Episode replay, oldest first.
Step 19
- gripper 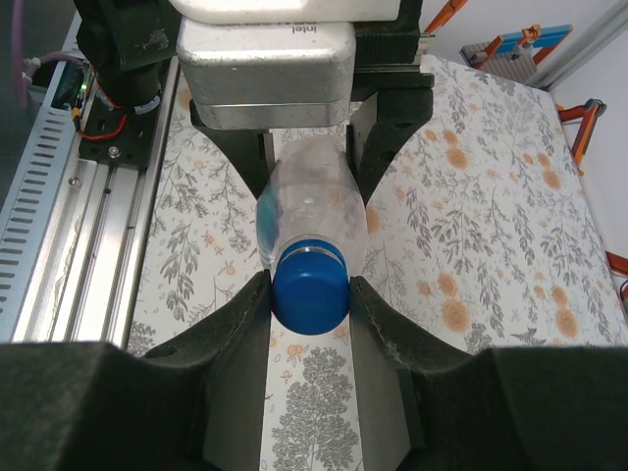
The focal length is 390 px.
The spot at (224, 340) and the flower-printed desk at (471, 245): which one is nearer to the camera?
The spot at (224, 340).
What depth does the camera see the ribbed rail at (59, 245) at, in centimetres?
37.6cm.
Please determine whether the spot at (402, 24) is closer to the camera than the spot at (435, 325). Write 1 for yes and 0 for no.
1
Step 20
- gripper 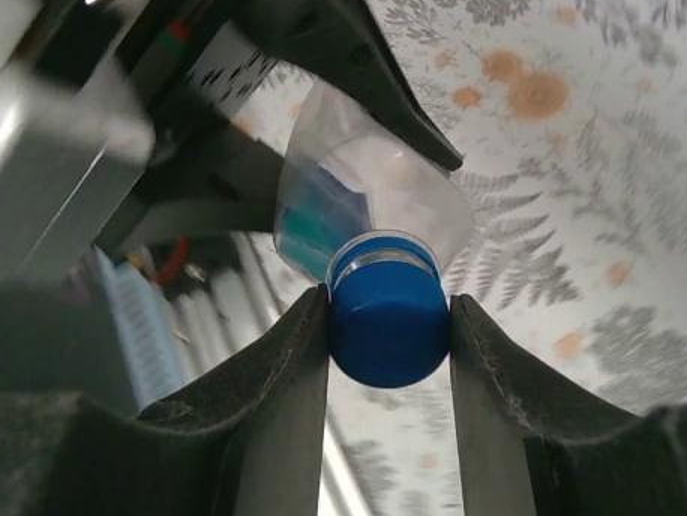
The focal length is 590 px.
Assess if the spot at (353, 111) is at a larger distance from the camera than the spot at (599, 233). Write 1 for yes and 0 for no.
0
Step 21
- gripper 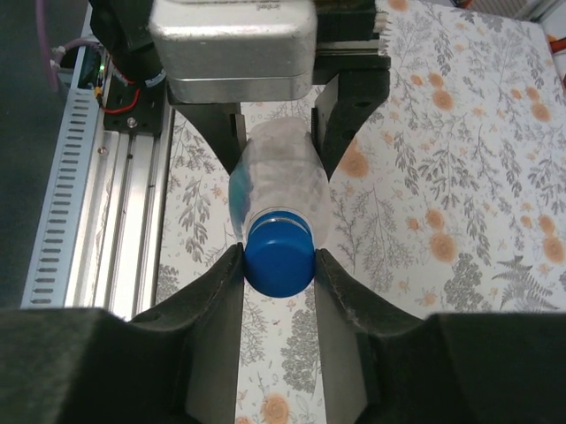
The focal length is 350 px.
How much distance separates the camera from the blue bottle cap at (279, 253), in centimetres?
13.7cm.
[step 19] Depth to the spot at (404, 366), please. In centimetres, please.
6.5cm.
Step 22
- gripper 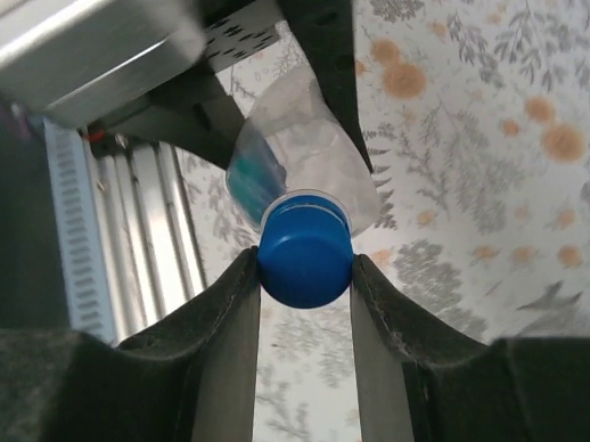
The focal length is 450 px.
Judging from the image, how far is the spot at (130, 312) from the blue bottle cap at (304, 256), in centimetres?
34.9cm.
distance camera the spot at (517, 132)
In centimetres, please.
44.3cm.
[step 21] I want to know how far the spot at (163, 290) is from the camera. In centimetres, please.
39.5cm.
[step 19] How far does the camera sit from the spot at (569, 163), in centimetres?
72.0cm.
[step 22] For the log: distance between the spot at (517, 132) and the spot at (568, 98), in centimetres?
6.9cm.
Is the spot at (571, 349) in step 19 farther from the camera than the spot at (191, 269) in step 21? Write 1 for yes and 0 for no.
0
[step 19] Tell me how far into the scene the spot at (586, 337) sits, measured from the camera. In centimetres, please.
55.9cm.
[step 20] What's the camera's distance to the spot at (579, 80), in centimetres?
43.2cm.
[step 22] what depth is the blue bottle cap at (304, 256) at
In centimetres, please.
13.4cm.
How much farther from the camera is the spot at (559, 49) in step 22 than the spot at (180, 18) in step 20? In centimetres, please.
32.3cm.
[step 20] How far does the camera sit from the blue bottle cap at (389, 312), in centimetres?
13.4cm.
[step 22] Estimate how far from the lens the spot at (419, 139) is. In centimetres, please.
45.2cm.
